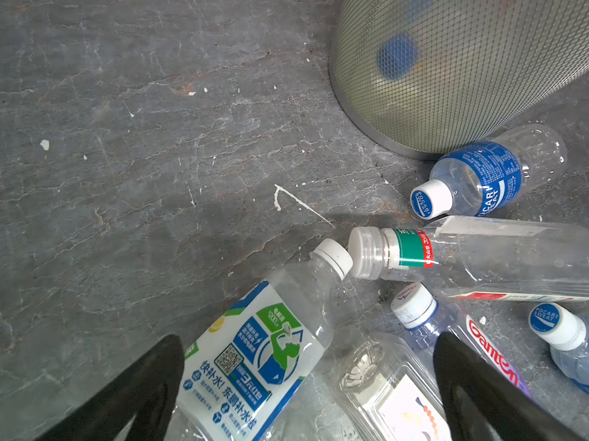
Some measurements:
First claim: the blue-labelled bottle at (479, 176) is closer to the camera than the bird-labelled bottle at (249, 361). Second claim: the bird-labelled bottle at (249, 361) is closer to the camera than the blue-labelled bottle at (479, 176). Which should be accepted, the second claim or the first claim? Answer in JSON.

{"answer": "the second claim"}

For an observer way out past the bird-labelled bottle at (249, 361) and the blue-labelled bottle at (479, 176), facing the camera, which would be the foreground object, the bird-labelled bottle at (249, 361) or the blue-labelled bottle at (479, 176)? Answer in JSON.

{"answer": "the blue-labelled bottle"}

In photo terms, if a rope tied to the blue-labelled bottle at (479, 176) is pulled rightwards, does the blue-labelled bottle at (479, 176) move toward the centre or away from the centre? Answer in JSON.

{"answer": "away from the centre"}

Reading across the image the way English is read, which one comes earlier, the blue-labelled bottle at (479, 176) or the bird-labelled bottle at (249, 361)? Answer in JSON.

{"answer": "the bird-labelled bottle"}

